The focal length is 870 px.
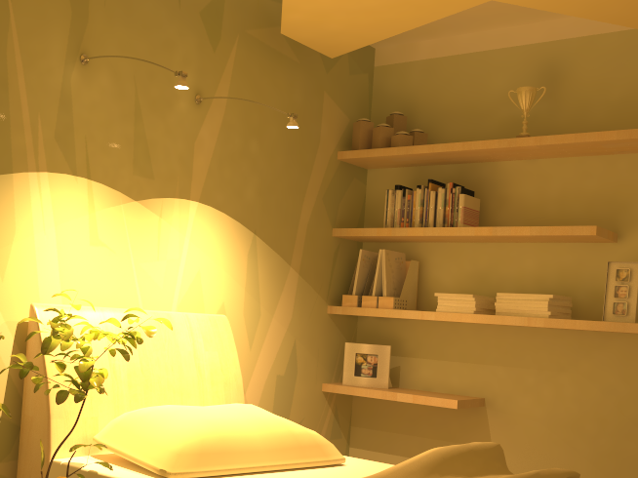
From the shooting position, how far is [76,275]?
311 cm

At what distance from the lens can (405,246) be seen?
4587 mm

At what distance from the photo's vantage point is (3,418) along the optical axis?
9.33ft

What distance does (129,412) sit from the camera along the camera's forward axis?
2904mm

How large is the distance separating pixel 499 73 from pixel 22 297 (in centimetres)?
262

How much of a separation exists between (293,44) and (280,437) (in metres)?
2.06

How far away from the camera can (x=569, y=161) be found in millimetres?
4154

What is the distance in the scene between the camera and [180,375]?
3331 mm

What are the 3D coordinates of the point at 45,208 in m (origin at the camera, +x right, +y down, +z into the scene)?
(-0.96, -0.11, 3.00)

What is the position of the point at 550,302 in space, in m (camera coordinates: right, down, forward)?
(1.01, 0.28, 3.85)

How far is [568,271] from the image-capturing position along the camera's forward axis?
409 cm

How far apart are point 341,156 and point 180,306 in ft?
4.49

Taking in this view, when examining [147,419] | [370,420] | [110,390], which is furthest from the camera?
[370,420]

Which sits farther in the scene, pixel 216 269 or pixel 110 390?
pixel 216 269

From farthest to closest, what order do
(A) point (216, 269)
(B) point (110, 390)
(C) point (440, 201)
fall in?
(C) point (440, 201)
(A) point (216, 269)
(B) point (110, 390)

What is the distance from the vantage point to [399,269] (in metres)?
4.46

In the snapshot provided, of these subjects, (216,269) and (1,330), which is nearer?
(1,330)

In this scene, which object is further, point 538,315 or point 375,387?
point 375,387

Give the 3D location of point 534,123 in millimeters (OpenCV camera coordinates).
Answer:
(1025, -550, 4270)

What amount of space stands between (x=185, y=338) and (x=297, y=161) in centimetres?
120

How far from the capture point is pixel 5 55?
287 centimetres

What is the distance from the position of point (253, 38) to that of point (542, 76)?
4.61 ft

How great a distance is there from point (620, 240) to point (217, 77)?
6.34 ft
